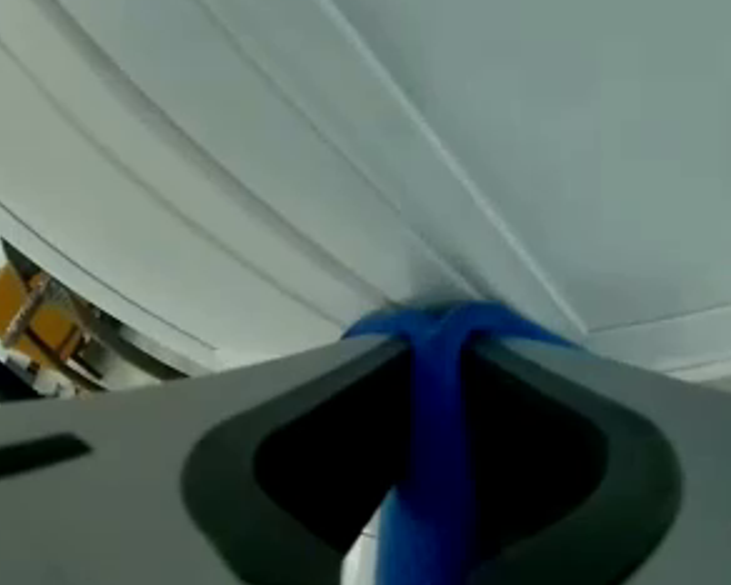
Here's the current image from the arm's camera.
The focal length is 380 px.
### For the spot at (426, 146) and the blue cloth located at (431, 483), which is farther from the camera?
blue cloth located at (431, 483)

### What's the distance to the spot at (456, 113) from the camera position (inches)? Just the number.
2.6

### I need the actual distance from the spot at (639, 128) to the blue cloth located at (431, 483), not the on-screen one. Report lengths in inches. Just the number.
4.6

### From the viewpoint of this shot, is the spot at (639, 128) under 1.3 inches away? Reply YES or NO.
NO

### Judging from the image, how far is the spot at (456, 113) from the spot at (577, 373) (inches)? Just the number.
2.6

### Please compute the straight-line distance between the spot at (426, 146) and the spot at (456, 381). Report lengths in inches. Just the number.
2.8

